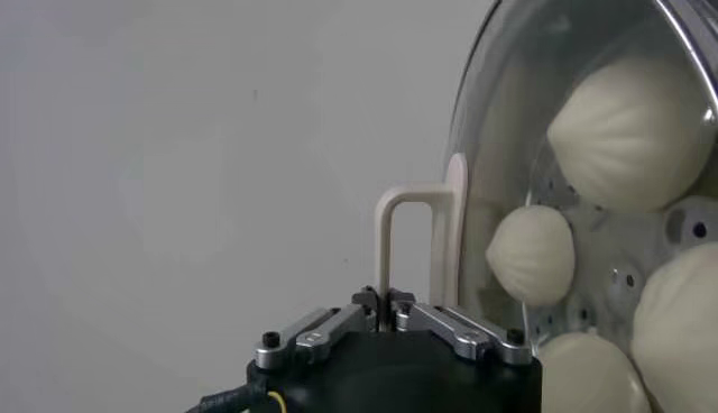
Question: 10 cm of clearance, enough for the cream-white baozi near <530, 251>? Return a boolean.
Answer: True

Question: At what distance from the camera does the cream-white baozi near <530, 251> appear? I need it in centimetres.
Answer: 26.8

